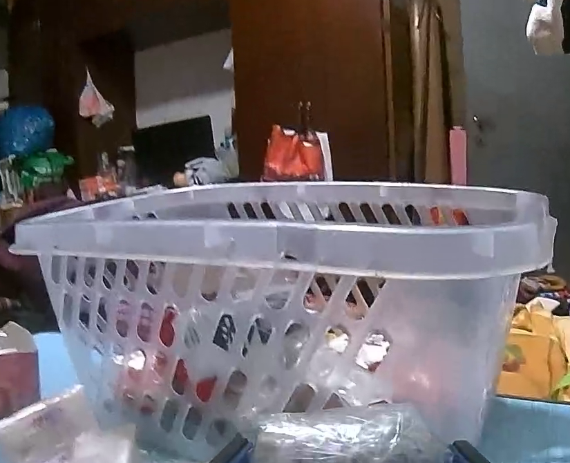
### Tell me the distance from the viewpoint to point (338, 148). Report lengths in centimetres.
~241.7 cm

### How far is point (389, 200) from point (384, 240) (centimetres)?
~19.0 cm

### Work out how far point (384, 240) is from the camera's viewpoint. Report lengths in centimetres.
~16.1 cm

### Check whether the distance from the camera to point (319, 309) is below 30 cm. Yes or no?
yes

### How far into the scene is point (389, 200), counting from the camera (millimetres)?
~345 mm

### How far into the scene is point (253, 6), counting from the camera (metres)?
~2.482 m

